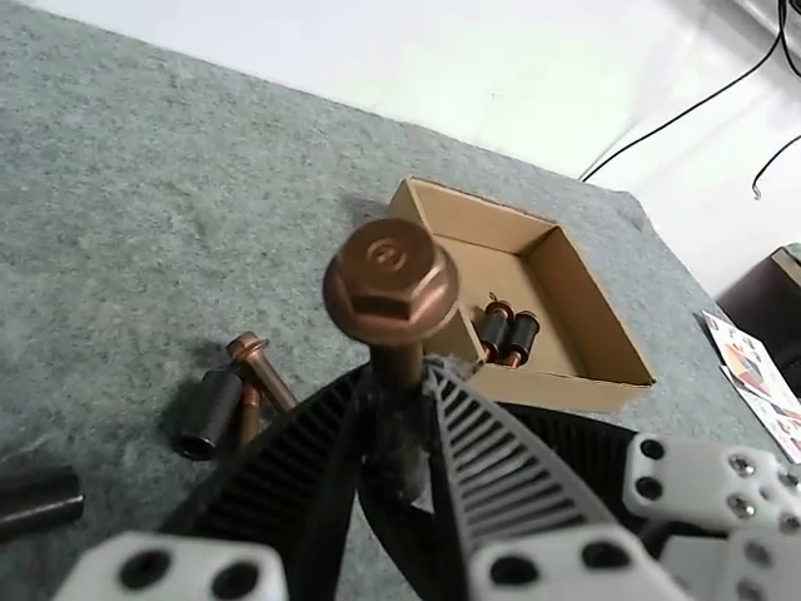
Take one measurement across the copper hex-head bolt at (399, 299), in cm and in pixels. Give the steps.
Real size: about 2.0 cm
Opposite edges: (350, 236), (428, 336)
Size in pixels = sqrt((428 - 350)^2 + (336 - 236)^2) = 127 px
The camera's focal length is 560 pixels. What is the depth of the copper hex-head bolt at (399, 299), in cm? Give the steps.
Distance from the camera = focal length * real size / size in pixels = 560 * 2.0 / 127 = 8.8 cm
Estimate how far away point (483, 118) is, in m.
0.583
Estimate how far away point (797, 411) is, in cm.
53.9
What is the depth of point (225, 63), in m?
0.442
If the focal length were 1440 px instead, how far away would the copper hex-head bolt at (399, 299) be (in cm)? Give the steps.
Distance from the camera = focal length * real size / size in pixels = 1440 * 2.0 / 127 = 22.7 cm
